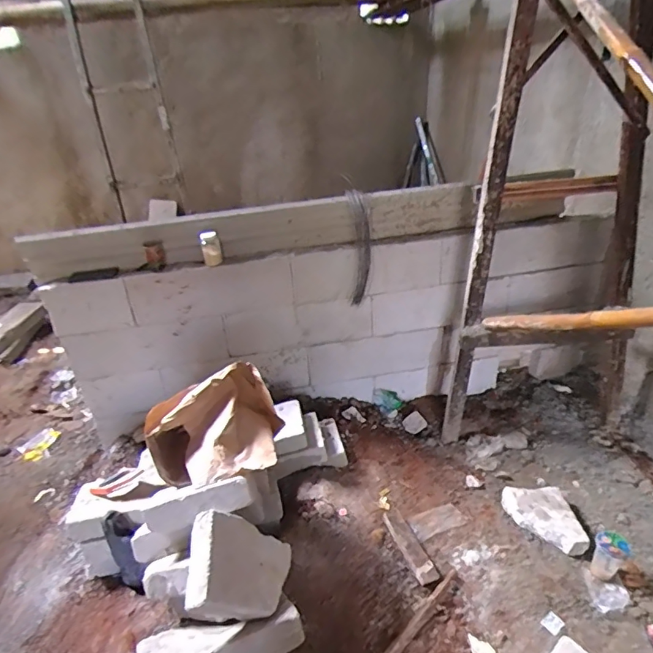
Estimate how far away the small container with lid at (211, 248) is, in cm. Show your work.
Opposite edges: (207, 231), (215, 266)
Physical span: about 12.7 cm
Span in pixels = sqrt((215 - 207)^2 + (266 - 231)^2) = 36 px
Focal length: about 470 px
Depth = focal length * physical span / span in pixels = 470 * 12.7 / 36 = 165.8 cm
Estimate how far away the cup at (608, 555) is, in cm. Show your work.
Opposite edges: (607, 530), (607, 581)
Physical span: about 15.4 cm
Span in pixels = 581 - 530 = 51 px
Depth = focal length * physical span / span in pixels = 470 * 15.4 / 51 = 141.9 cm
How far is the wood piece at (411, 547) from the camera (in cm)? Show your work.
Opposite edges: (387, 511), (432, 583)
Physical span: about 27.0 cm
Span in pixels = sqrt((432 - 387)^2 + (583 - 511)^2) = 85 px
Depth = focal length * physical span / span in pixels = 470 * 27.0 / 85 = 149.3 cm
